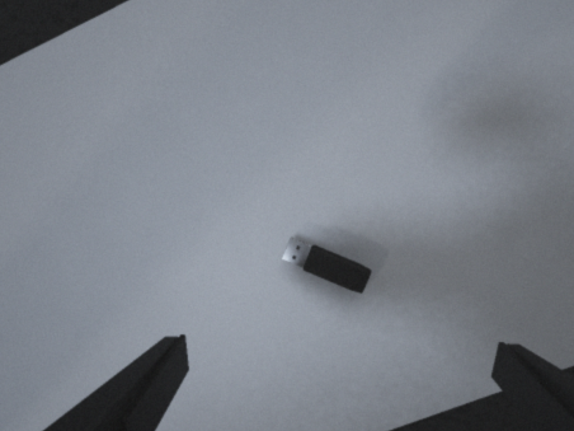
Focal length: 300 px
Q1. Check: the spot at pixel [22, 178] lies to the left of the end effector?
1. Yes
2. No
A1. 1

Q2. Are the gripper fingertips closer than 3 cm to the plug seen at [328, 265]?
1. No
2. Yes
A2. 1

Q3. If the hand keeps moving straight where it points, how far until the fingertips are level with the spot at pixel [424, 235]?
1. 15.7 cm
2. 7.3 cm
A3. 2

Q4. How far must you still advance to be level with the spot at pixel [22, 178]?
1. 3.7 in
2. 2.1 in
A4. 1

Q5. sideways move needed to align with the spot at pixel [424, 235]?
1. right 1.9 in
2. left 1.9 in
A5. 1

